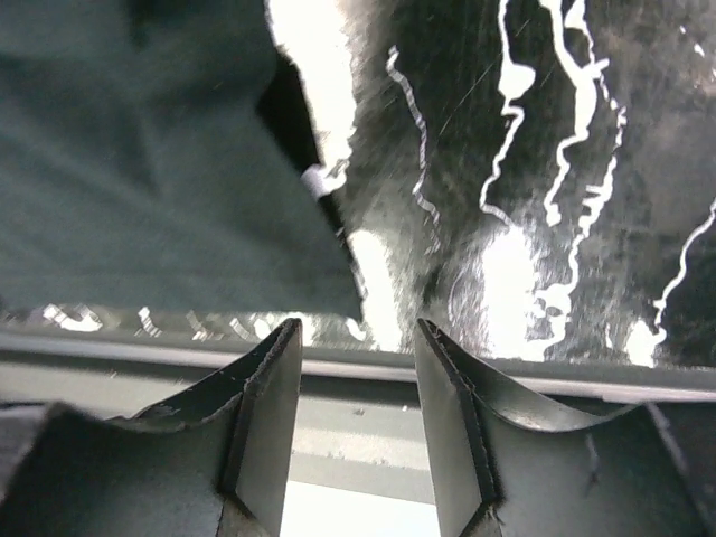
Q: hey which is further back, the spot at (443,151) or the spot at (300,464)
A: spot at (300,464)
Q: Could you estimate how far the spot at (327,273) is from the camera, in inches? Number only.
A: 6.0
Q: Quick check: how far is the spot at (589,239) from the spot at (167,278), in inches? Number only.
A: 5.9
